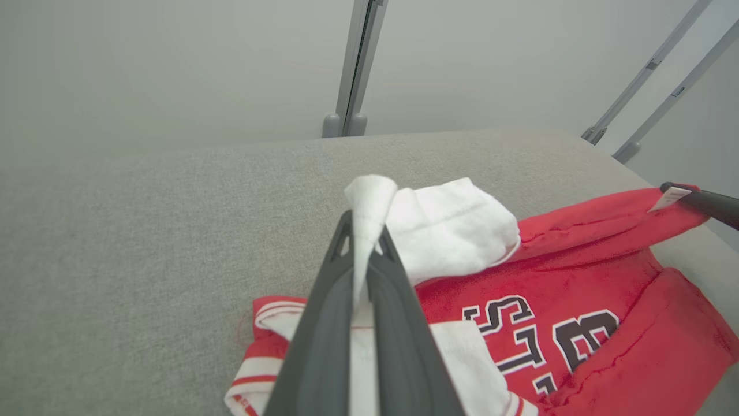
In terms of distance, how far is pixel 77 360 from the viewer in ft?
0.489

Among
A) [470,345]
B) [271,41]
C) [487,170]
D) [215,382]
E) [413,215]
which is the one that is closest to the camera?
[413,215]

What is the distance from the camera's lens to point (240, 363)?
166mm

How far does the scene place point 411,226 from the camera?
125mm

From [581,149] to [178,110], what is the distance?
2.477ft

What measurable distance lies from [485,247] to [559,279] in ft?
0.567

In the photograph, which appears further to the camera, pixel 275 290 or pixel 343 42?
pixel 343 42

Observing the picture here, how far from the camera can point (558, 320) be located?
224 millimetres

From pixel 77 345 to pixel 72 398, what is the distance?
30mm

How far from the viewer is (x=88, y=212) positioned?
0.721 feet

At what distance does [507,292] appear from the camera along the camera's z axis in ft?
0.775

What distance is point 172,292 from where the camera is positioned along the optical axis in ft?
0.613

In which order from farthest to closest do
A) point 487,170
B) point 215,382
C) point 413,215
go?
point 487,170
point 215,382
point 413,215

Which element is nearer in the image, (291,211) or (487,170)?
(291,211)

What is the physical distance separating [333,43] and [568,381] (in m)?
0.595

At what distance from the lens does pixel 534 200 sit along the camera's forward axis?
1.136ft

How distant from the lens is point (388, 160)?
0.350m

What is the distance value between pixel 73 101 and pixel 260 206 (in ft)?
1.517

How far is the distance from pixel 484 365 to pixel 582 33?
0.975 metres

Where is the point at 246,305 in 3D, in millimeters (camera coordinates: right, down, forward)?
(-83, 72, 189)

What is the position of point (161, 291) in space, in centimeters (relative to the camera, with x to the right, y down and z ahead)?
(-14.0, 6.2, 18.5)

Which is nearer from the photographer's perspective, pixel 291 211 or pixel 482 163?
pixel 291 211

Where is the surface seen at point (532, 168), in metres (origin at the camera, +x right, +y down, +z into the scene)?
(0.240, -0.046, 0.410)
